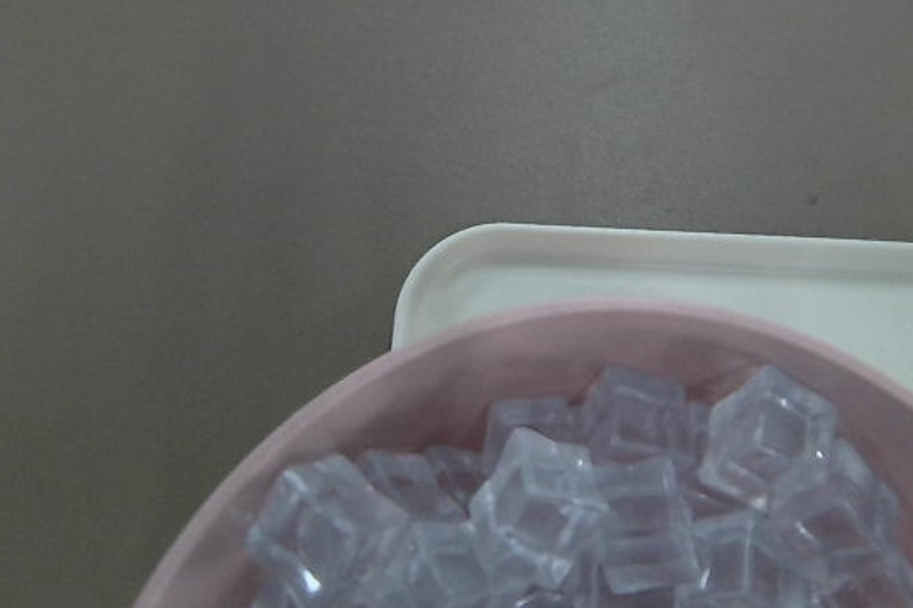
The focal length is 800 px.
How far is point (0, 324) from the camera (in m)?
0.264
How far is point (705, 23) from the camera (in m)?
0.329
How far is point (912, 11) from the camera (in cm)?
33.8
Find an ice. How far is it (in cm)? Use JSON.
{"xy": [774, 426], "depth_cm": 17.9}
